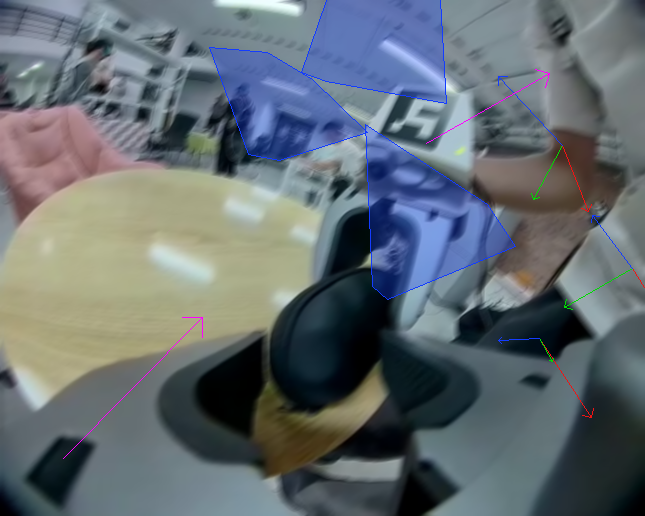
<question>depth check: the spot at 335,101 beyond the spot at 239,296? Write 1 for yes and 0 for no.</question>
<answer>1</answer>
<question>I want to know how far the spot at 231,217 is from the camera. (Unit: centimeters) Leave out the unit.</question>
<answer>27.4</answer>
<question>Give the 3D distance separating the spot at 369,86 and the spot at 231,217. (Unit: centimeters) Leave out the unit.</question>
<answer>459.3</answer>
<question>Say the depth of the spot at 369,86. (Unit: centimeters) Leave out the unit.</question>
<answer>282.0</answer>
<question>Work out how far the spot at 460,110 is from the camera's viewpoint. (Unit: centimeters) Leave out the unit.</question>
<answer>8.3</answer>
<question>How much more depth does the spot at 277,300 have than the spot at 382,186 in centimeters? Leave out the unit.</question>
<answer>3.2</answer>
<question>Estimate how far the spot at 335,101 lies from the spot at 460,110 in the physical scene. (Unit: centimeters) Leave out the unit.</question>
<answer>575.6</answer>
